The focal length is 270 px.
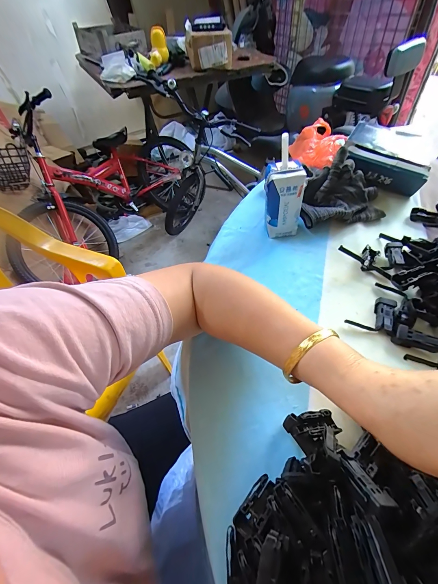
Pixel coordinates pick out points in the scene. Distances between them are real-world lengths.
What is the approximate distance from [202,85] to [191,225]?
80.6 centimetres

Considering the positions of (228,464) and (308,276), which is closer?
(228,464)

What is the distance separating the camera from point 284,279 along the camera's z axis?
0.38m

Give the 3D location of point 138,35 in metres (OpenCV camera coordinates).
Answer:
(-0.472, -1.510, 1.580)

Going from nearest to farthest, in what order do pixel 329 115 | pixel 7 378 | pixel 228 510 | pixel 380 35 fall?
pixel 7 378 → pixel 228 510 → pixel 329 115 → pixel 380 35

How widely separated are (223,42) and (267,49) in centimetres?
116.4

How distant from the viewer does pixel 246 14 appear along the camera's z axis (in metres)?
1.98

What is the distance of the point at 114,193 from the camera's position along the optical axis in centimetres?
160.2

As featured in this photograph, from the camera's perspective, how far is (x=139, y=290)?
9.74 inches

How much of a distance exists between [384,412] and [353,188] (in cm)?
38.2

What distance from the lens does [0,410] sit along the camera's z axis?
0.15m

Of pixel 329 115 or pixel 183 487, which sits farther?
pixel 329 115

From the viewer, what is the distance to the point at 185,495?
1.324ft

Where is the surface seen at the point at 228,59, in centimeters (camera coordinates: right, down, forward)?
(4.7, -119.1, 137.8)

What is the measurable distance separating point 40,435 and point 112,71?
1661mm

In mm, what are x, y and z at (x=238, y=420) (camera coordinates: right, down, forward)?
(20, 129, 271)

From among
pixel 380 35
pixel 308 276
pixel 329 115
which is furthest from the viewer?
pixel 380 35

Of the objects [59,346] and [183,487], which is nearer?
[59,346]

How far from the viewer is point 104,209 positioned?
5.893 feet

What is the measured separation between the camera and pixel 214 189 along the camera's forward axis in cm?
210.6

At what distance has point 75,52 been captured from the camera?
186.1 cm

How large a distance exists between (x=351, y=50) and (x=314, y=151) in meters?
2.36

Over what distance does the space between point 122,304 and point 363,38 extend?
2852mm
